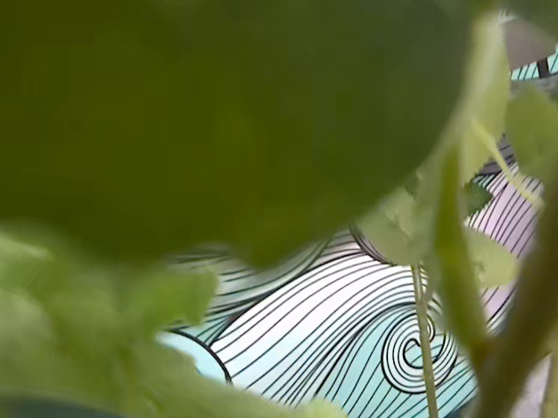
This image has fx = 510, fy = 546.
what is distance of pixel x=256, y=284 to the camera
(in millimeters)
That's 535 millimeters.
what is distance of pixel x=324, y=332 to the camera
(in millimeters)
That's 557 millimeters.
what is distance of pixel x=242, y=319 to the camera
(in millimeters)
That's 535 millimeters.
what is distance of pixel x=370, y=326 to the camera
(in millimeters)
That's 570 millimeters.
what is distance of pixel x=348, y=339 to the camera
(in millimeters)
That's 564 millimeters.
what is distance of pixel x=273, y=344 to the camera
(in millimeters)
That's 545 millimeters.
